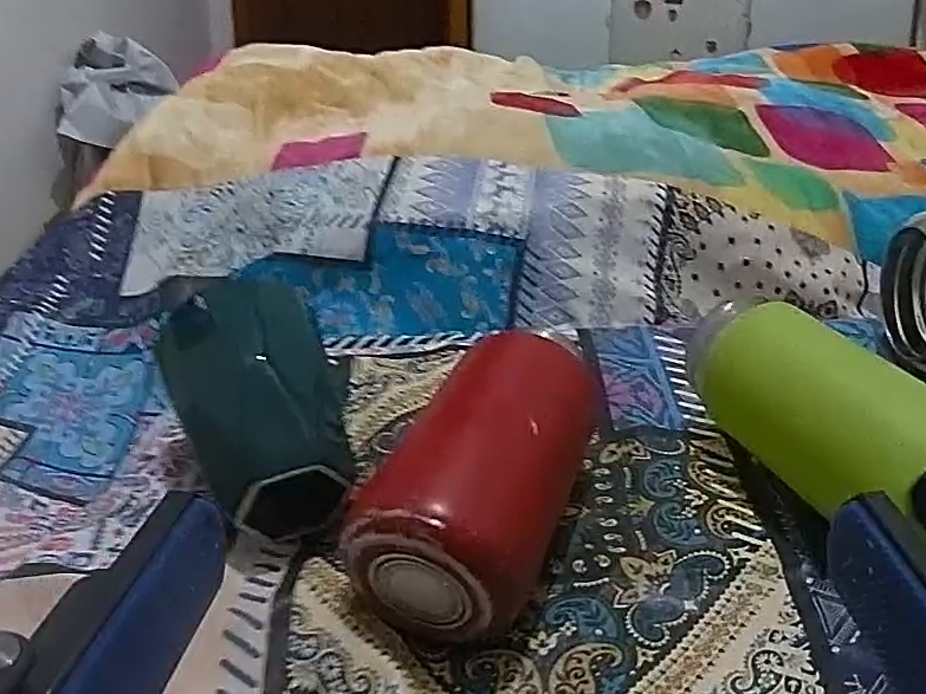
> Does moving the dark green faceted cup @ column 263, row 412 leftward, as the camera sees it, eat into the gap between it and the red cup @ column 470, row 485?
no
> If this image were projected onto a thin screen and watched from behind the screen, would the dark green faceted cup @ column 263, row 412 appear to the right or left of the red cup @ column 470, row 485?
right
